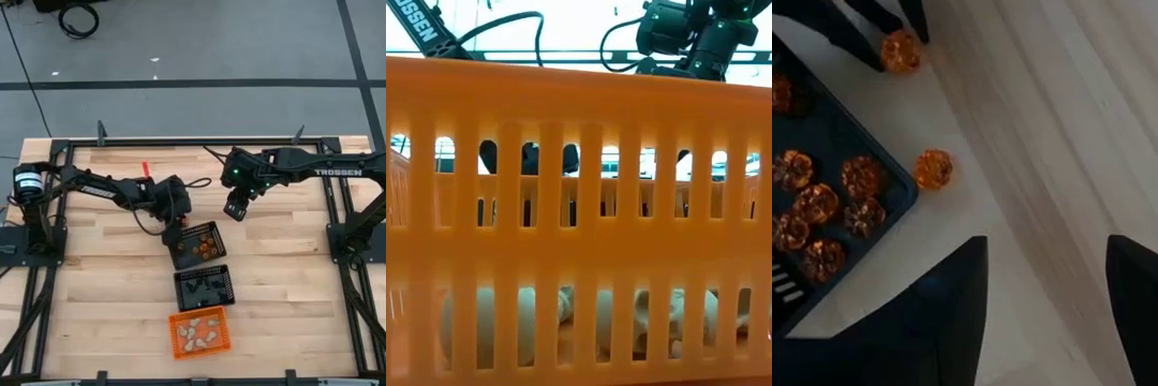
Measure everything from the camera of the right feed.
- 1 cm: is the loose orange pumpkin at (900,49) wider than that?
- yes
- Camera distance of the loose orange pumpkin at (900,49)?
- It's about 9.4 in away.
